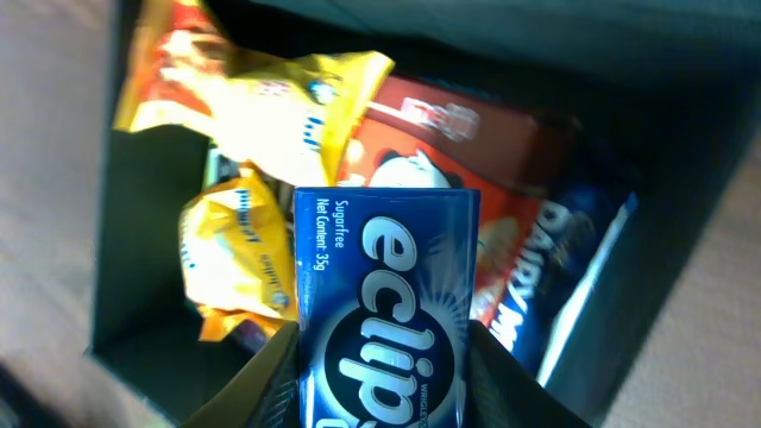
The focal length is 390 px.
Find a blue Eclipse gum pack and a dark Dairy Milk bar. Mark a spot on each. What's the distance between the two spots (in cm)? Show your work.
Blue Eclipse gum pack: at (388, 308), depth ≈ 7.6 cm
Dark Dairy Milk bar: at (559, 275), depth ≈ 13.4 cm
Difference in the image plane ≈ 6.2 cm
Depth difference = 13.4 − 7.6 = 5.8 cm
Distance = √(difference in the image plane² + depth difference²) = √(6.2² + 5.8²) = 8.5 cm
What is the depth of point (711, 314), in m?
0.14
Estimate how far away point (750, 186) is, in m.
0.13
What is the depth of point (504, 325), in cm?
13.9
